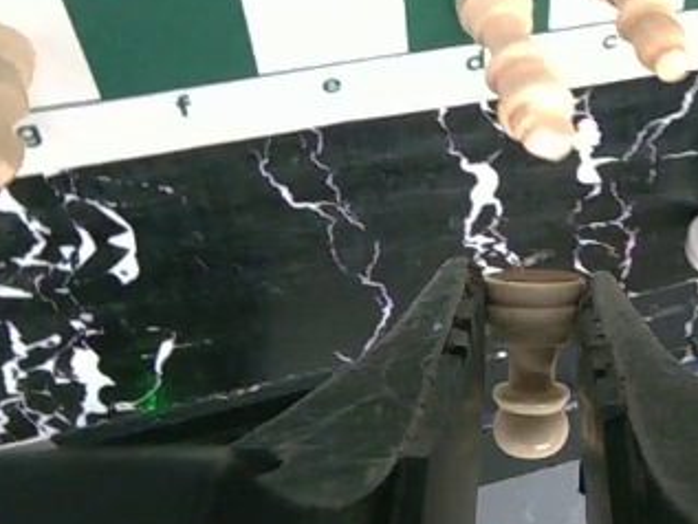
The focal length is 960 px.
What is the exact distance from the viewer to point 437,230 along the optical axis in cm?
29.9

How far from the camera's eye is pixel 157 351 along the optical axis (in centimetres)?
32.6

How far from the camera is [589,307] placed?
118mm

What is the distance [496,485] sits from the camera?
45.3 cm

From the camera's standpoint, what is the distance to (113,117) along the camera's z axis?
0.24 meters

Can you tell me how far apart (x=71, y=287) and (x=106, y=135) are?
63mm

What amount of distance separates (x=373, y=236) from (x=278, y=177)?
40mm

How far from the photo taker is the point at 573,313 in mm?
114

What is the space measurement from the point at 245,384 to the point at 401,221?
94 mm

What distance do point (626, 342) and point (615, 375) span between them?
0.01 meters

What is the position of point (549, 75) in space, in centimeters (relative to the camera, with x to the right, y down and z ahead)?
(4.3, -4.0, 19.9)

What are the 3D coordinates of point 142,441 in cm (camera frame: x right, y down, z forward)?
(-7.0, 6.2, 36.5)

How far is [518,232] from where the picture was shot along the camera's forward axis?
30.5 centimetres

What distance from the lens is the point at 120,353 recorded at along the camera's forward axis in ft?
1.06

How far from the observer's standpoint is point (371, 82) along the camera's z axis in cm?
24.6

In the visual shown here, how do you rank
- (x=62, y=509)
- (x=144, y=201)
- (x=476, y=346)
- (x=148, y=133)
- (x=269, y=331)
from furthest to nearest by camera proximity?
1. (x=269, y=331)
2. (x=144, y=201)
3. (x=148, y=133)
4. (x=476, y=346)
5. (x=62, y=509)

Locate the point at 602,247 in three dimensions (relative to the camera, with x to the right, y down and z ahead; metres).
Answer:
(0.087, -0.005, 0.318)

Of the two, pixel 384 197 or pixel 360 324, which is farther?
pixel 360 324

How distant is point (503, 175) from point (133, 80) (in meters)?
0.11

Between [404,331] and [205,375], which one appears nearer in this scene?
[404,331]

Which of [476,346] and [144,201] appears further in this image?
[144,201]

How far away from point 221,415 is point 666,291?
0.17 metres

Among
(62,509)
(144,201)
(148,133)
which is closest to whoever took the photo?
(62,509)
